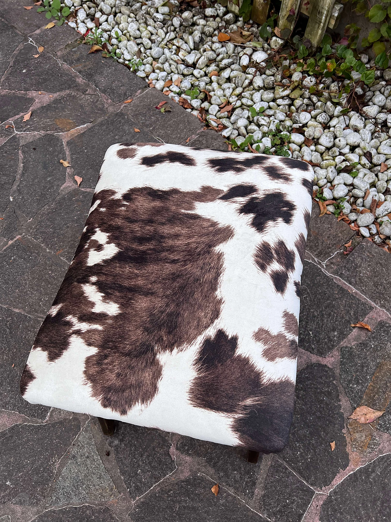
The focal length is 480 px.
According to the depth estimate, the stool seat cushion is 83.5cm from the camera.
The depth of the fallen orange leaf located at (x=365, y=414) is 108.4cm.
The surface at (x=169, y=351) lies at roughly 80.3cm from the camera.
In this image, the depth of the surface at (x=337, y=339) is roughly 116.1cm.
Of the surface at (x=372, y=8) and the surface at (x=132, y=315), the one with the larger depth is the surface at (x=372, y=8).
